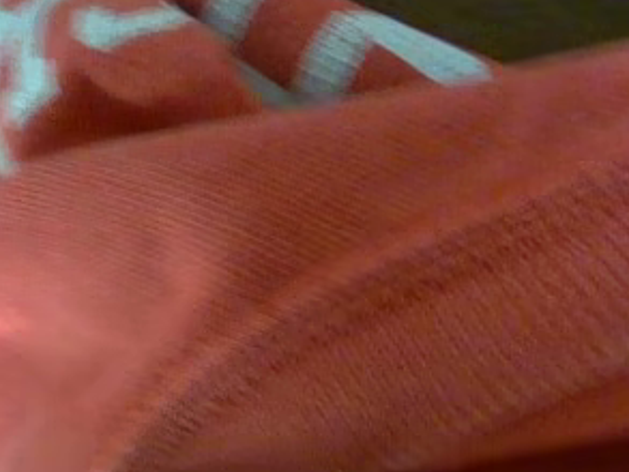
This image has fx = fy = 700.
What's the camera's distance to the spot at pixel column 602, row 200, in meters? 0.073 m.
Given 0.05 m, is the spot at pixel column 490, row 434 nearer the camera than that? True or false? False.
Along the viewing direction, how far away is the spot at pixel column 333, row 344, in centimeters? 7.9 cm.
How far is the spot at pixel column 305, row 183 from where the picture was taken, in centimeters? 8.3 cm.
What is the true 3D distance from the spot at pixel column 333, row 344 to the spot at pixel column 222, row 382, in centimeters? 1.4 cm.
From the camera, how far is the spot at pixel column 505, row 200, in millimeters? 76 mm.
